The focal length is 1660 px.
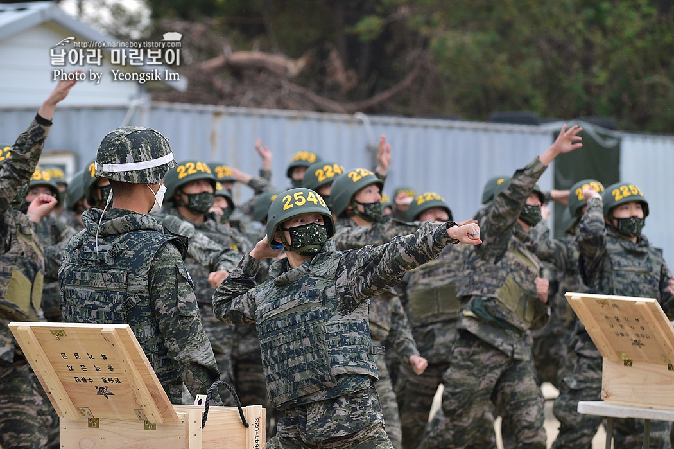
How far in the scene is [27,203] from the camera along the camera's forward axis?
13.5 metres

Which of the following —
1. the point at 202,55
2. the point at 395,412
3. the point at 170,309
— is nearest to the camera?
the point at 170,309

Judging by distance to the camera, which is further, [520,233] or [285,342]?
[520,233]

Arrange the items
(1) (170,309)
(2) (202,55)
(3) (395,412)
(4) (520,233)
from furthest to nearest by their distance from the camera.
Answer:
(2) (202,55)
(4) (520,233)
(3) (395,412)
(1) (170,309)

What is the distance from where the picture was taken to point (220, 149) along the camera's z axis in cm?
2127

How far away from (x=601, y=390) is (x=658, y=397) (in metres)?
1.45

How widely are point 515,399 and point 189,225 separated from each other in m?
3.05

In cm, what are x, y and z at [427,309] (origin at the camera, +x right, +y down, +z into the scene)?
(80, 76, 1477)

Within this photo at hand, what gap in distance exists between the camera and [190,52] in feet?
128

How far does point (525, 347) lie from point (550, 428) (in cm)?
480

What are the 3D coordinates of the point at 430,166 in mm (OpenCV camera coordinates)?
(1422, -879, 25328)

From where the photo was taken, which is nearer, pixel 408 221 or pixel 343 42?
pixel 408 221

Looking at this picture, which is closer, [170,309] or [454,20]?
[170,309]

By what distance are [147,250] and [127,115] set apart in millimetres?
12328

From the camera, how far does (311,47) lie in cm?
4503

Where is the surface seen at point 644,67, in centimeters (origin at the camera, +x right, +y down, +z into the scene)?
(798, -409, 4322)

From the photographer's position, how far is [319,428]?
26.4 feet

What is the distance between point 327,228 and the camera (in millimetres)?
8656

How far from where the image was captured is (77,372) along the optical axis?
698 centimetres

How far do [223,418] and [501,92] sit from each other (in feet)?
121

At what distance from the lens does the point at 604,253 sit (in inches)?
513

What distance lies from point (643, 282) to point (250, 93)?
22.4 metres

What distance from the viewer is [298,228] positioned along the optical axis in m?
8.50
